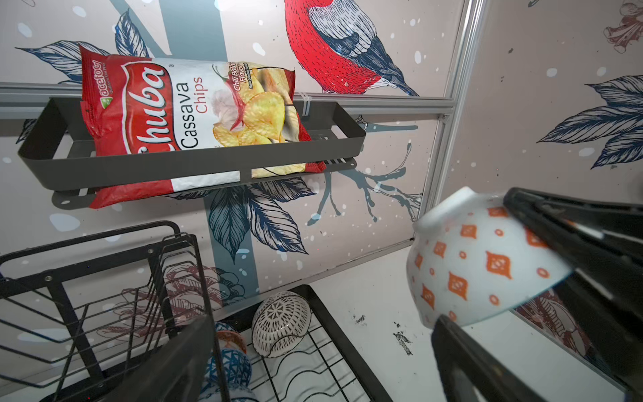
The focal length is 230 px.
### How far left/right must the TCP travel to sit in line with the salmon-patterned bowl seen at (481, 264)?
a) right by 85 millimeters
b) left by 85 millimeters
a

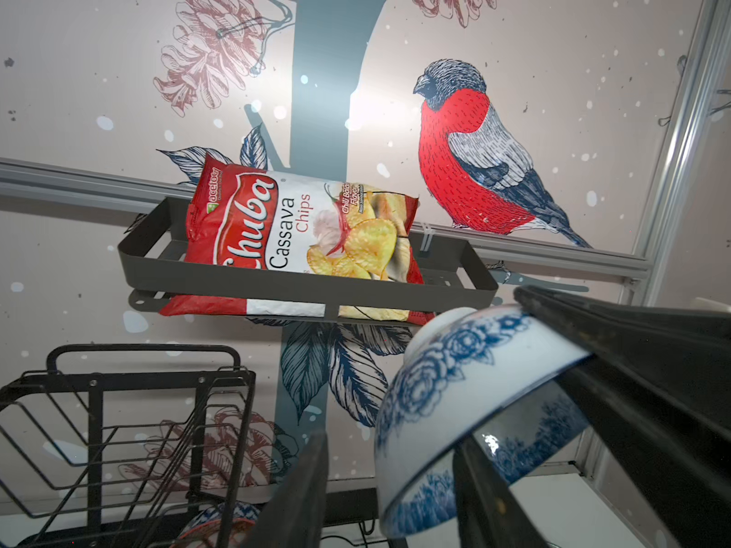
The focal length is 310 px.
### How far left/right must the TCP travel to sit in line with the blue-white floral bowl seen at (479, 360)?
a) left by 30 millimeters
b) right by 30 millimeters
b

